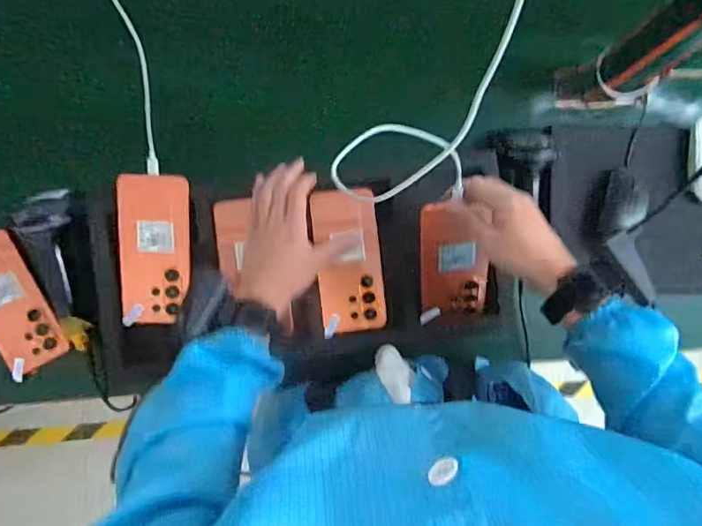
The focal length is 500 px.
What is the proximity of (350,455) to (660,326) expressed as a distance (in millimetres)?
280

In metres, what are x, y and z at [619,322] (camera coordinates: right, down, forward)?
(0.225, 0.050, 0.406)

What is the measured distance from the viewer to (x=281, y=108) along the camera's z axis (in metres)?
0.575

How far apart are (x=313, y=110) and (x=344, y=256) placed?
0.569ft

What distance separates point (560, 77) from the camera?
645mm

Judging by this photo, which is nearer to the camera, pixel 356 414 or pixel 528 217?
pixel 356 414

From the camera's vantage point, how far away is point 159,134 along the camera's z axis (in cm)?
56.4

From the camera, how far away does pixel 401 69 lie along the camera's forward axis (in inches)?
21.10

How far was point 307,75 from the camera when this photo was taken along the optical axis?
556 mm

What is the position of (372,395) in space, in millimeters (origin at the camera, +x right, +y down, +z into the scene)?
(21, 129, 482)

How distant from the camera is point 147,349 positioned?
59.8cm

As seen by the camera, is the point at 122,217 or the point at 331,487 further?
the point at 122,217

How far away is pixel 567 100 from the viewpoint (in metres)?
0.658

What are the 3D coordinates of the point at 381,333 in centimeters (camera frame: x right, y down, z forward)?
(3.8, 8.7, 61.3)

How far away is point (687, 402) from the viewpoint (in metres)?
0.367

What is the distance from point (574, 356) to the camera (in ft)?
1.447

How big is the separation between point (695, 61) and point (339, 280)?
61.8 centimetres

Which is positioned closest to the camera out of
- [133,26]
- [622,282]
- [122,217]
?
[622,282]

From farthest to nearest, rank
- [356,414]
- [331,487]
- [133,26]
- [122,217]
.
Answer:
[122,217]
[133,26]
[356,414]
[331,487]

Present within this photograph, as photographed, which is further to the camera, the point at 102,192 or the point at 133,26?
the point at 102,192

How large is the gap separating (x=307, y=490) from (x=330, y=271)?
32.5cm

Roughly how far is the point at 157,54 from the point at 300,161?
180 millimetres

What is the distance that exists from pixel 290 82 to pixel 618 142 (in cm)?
43.3
